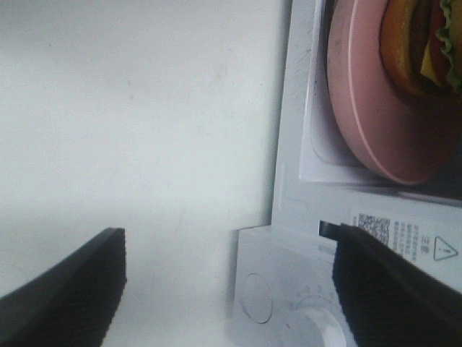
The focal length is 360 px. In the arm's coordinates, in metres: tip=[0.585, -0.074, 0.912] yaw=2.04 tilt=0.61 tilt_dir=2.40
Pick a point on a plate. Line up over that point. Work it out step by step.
Plate: at (368, 123)
Going straight down, the gripper lands at: (98, 172)
Offset right in the picture: about 0.213 m
Offset up in the picture: about 0.031 m
Picture right, in the arm's axes = (cos(yaw), sin(yaw)) = (cos(2.04), sin(2.04)) = (-0.452, 0.892)
Picture up, in the arm's axes = (-sin(yaw), cos(yaw)) = (-0.892, -0.452)
Move = offset right * picture right + offset up * picture up = 0.213 * (-0.452, 0.892) + 0.031 * (-0.892, -0.452) = (-0.124, 0.176) m
New position = tip + move = (0.585, -0.074) + (-0.124, 0.176) = (0.461, 0.102) m
Distance to move = sqrt((-0.124)^2 + 0.176^2) = 0.215 m
Lined up before the move (within 0.02 m)? 0.215 >= 0.02, so no
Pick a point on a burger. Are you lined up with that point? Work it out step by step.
Burger: at (422, 43)
Going straight down, the gripper lands at: (98, 172)
Offset right in the picture: about 0.252 m
Offset up in the picture: about 0.100 m
Picture right, in the arm's axes = (cos(yaw), sin(yaw)) = (cos(2.04), sin(2.04)) = (-0.452, 0.892)
Picture up, in the arm's axes = (-sin(yaw), cos(yaw)) = (-0.892, -0.452)
Move = offset right * picture right + offset up * picture up = 0.252 * (-0.452, 0.892) + 0.100 * (-0.892, -0.452) = (-0.203, 0.180) m
New position = tip + move = (0.585, -0.074) + (-0.203, 0.180) = (0.382, 0.106) m
Distance to move = sqrt((-0.203)^2 + 0.180^2) = 0.271 m
Lined up (within 0.02 m)? 0.271 >= 0.02, so no
